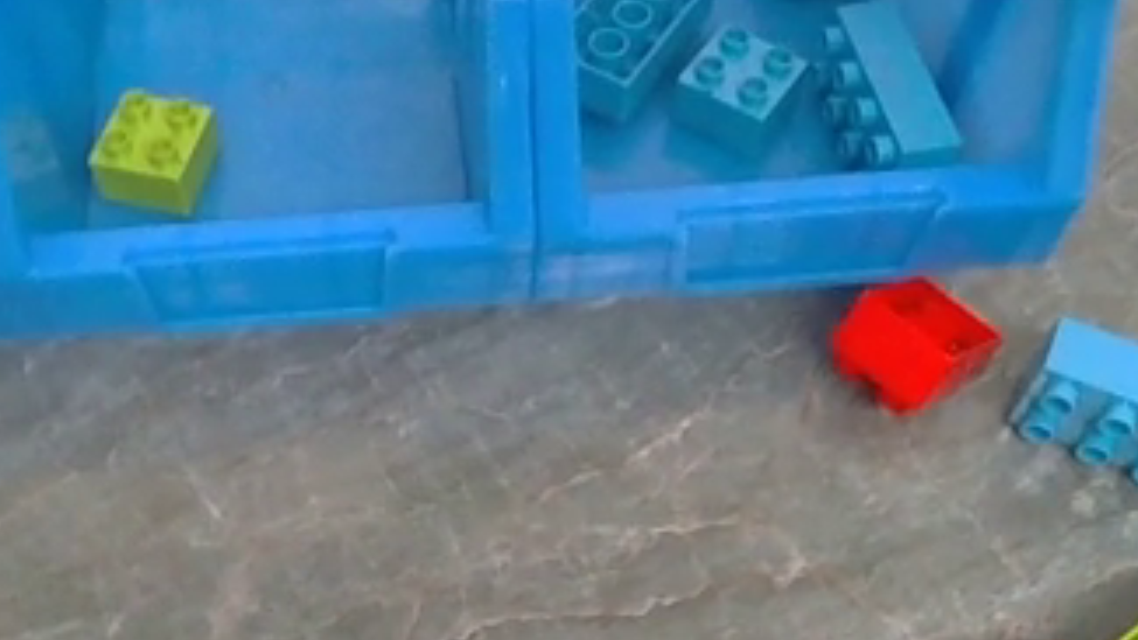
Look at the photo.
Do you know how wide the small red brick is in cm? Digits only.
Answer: 3.8
